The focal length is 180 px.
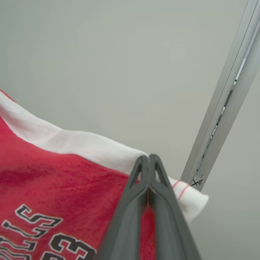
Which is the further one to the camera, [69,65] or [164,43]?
[69,65]

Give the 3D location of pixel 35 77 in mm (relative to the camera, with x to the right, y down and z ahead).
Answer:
(-380, -210, 743)

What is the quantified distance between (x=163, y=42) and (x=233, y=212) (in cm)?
50.3

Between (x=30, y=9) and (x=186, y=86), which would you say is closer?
(x=186, y=86)

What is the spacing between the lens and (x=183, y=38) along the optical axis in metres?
0.444

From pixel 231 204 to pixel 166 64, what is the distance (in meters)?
0.422

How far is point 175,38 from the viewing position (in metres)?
0.452

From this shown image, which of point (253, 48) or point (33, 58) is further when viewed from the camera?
point (33, 58)

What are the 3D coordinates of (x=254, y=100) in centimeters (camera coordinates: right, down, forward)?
(29.0, -7.0, 39.1)

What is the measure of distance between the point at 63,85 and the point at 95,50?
189 millimetres

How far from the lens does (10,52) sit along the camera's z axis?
78.5cm

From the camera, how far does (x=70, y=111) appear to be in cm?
68.7

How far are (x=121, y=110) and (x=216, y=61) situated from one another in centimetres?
30.7

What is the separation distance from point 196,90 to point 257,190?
0.298 meters

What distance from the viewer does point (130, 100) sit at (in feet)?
1.832

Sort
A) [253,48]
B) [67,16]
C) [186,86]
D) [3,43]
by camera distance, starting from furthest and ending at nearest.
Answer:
[3,43] > [67,16] > [186,86] > [253,48]

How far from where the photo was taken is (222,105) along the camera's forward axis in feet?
1.422

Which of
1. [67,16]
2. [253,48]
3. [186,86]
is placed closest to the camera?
[253,48]

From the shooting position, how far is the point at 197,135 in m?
0.479

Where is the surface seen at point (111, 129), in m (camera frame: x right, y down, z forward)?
(-0.061, -0.002, 0.614)

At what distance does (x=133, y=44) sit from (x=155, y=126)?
9.70 inches

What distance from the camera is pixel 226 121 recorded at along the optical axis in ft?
1.421

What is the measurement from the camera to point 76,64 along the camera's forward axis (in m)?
0.629
